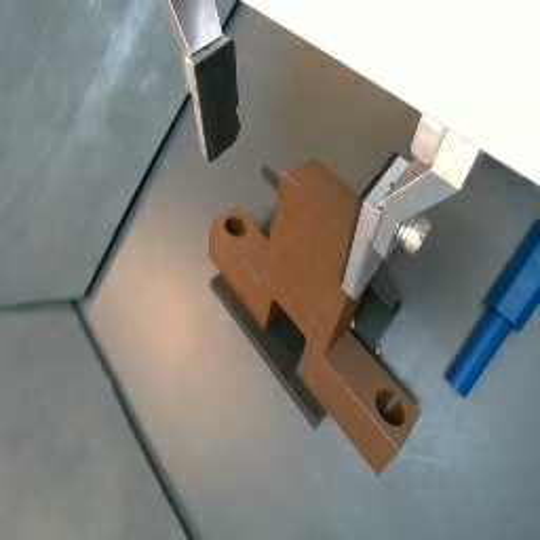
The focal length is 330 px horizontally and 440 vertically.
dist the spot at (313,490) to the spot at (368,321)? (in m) Looks like 0.108 m.
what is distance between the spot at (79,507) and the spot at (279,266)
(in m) My estimate is 0.246 m.
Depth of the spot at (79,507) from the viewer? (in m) 0.288 m or so.
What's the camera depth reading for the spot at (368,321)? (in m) That's 0.246 m.
